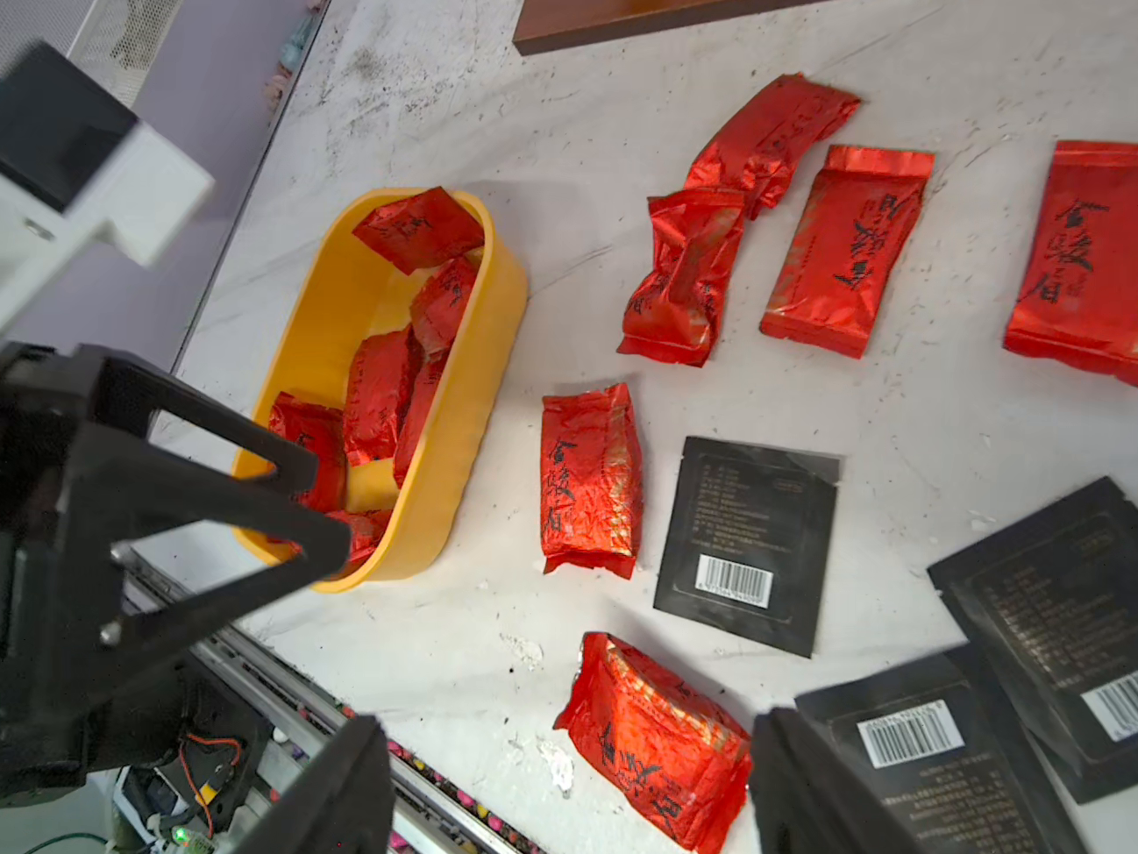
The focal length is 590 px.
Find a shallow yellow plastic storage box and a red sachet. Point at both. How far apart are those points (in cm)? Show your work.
Shallow yellow plastic storage box: pixel (357, 296), depth ≈ 45.5 cm
Red sachet: pixel (655, 735), depth ≈ 27.2 cm
Offset across the image ≈ 29.9 cm
Depth offset = 45.5 - 27.2 = 18.3 cm
Straight-line distance = √(offset across the image² + depth offset²) = √(29.9² + 18.3²) = 35.1 cm
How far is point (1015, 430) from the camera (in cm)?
26.2
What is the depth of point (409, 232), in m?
0.419
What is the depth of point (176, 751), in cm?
42.8
